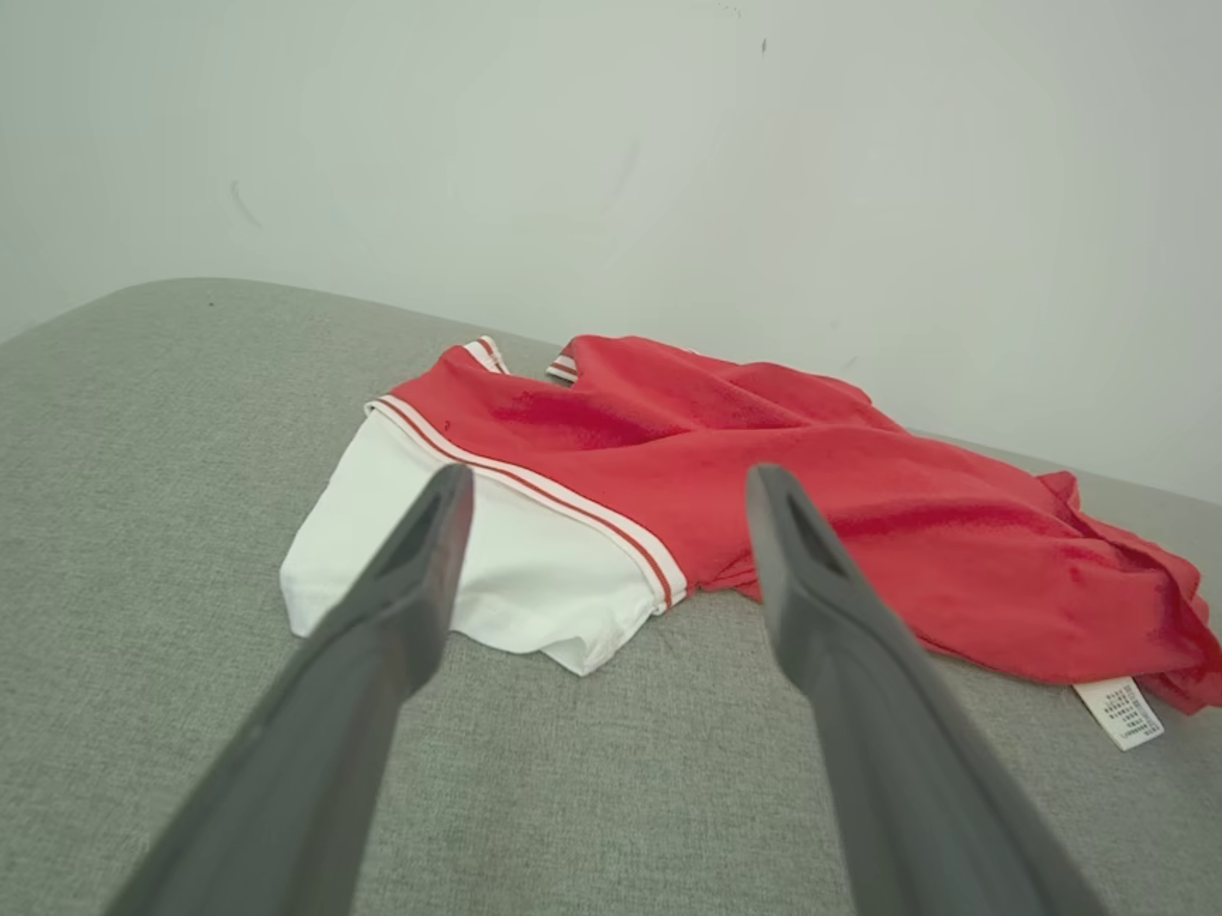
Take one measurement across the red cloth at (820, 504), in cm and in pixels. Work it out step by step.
True size ≈ 35.3 cm
Edges: (428, 420), (1197, 585)
Size in the image = √((1197 - 428)² + (585 - 420)²) = 787 px
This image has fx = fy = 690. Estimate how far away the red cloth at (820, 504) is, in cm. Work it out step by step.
Distance from the camera = focal length · true size / size in the image = 690 · 35.3 / 787 = 30.9 cm
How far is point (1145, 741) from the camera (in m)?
0.278
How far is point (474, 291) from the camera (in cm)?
61.6
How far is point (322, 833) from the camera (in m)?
0.060
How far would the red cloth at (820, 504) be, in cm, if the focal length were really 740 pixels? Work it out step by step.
Distance from the camera = focal length · true size / size in the image = 740 · 35.3 / 787 = 33.2 cm
